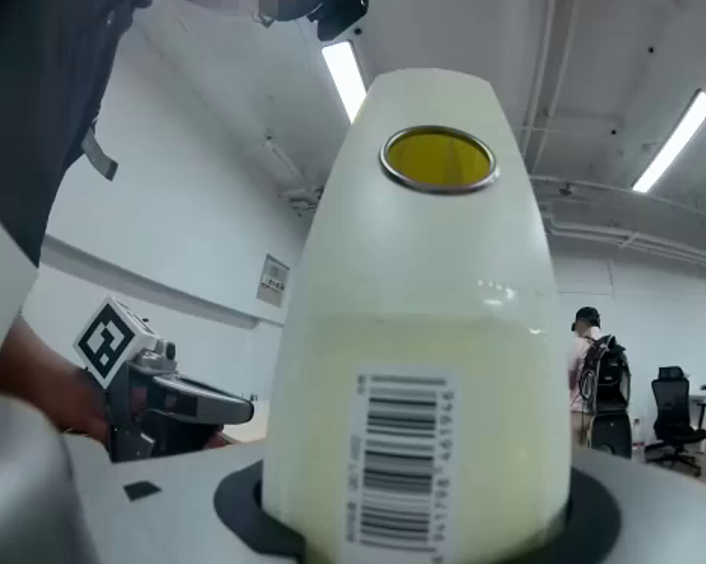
Question: Find the real distance, not the image one, between the spot at pixel (235, 386) and the spot at pixel (610, 262). A rough figure will do.
Answer: roughly 5.3 meters

Question: please estimate depth for the spot at pixel (563, 124)
A rough figure will do.
Answer: roughly 1.6 meters

Question: How much distance separates the camera from the spot at pixel (235, 386)? A rough figure will do.
Answer: roughly 2.4 meters

Question: Camera-to-spot at pixel (251, 333) range? A rough figure will do.
Answer: roughly 2.8 meters

